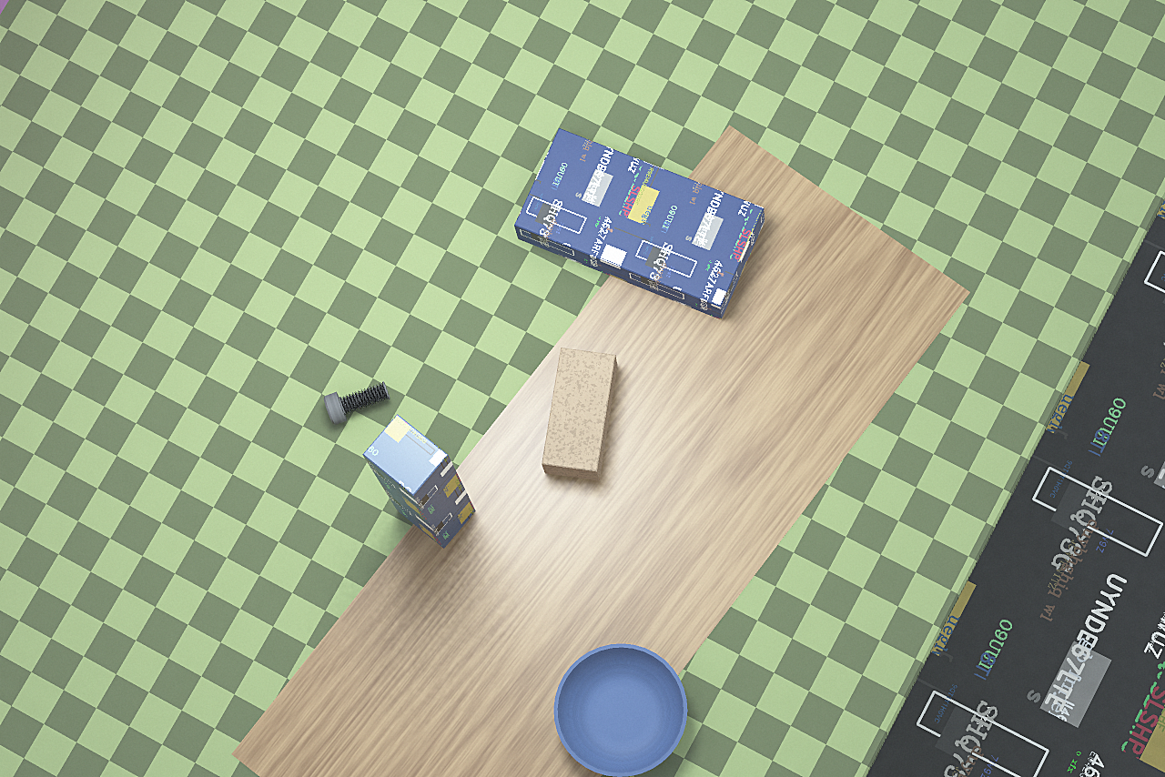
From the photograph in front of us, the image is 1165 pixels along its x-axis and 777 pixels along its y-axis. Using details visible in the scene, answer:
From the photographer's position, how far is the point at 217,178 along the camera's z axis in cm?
226.5

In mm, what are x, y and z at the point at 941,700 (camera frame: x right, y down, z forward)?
(361, 313, 2753)

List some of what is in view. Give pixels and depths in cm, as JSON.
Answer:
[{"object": "bolt", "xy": [353, 401], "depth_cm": 218.8}]

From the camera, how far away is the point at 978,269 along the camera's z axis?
2200mm

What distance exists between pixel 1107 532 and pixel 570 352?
83.9 cm

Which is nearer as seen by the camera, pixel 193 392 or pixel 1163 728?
pixel 193 392

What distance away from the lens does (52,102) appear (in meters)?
2.29

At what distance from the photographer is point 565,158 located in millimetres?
2208

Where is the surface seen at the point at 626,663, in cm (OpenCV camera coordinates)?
(3.4, 21.3, 212.6)

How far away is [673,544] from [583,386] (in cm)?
14.3

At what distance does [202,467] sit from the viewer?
2201 millimetres

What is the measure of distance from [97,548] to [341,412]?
0.734 ft

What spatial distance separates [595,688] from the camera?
2.13 m

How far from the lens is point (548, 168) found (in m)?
2.21

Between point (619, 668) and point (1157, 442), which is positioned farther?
point (1157, 442)

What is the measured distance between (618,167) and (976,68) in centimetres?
30.8

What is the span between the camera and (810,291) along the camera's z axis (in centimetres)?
220.4

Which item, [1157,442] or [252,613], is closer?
[252,613]
